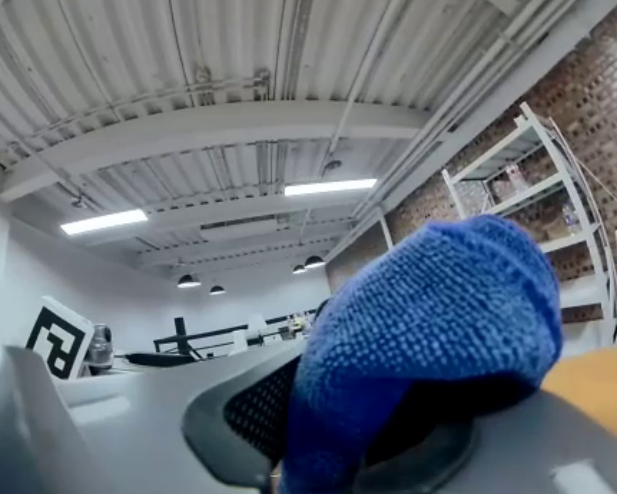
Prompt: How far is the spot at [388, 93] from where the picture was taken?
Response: roughly 6.0 feet

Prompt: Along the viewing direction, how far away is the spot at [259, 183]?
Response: roughly 10.2 feet

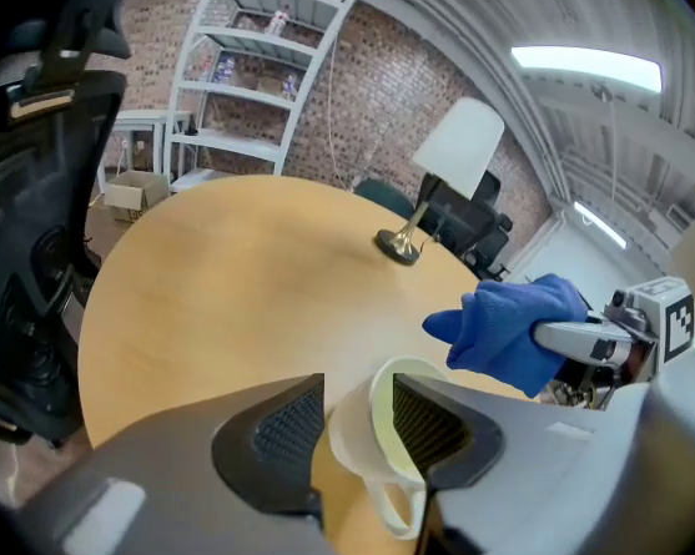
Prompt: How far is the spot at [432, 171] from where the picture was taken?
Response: roughly 1.1 feet

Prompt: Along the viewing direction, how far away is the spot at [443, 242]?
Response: roughly 3.8 feet

